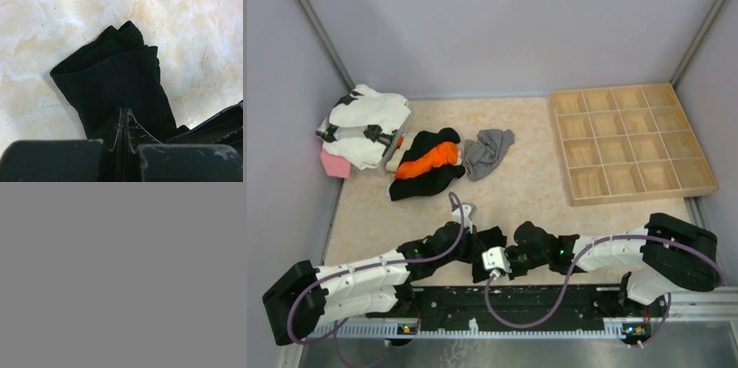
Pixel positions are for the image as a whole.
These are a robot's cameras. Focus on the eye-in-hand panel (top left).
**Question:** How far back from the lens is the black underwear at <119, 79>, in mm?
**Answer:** 157mm

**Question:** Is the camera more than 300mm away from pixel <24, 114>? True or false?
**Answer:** false

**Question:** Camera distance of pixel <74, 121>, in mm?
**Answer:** 157mm

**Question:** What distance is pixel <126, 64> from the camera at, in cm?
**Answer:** 15.9cm

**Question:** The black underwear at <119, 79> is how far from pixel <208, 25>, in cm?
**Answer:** 15.6cm

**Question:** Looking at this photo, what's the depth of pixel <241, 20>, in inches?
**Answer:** 9.7in

